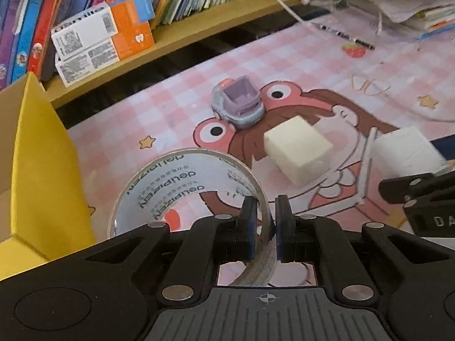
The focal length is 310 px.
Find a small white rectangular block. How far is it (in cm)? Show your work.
Pixel: (296, 148)
Edges: (277, 125), (322, 174)
Span in pixels = √((322 - 277)² + (174 - 125)²) = 67 px
True span ≈ 6.0 cm
Depth = focal length · true span / span in pixels = 310 · 6.0 / 67 = 27.8 cm
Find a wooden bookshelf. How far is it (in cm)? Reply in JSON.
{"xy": [248, 6], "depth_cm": 48.2}
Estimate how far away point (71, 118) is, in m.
0.389
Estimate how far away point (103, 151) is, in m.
0.319
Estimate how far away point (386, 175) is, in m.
0.214
